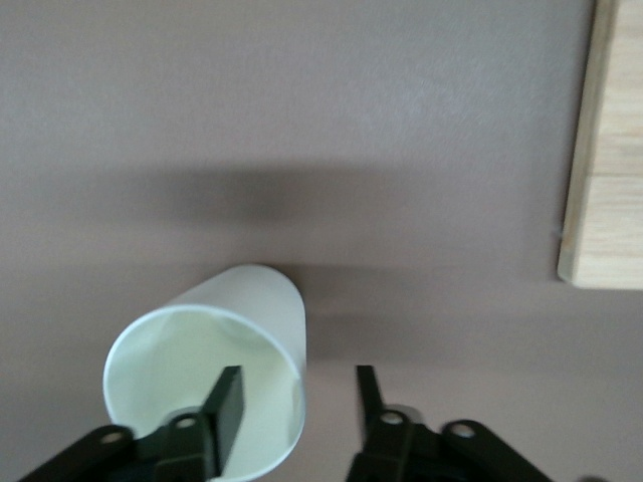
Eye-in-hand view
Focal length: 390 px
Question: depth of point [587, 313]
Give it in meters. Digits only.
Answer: 0.20

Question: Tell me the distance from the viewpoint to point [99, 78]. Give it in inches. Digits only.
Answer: 8

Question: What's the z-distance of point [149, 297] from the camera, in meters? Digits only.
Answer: 0.22

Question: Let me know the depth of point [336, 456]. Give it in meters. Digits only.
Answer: 0.24

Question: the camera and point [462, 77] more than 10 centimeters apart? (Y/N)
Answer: Y

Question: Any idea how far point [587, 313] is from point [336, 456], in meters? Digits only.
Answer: 0.16

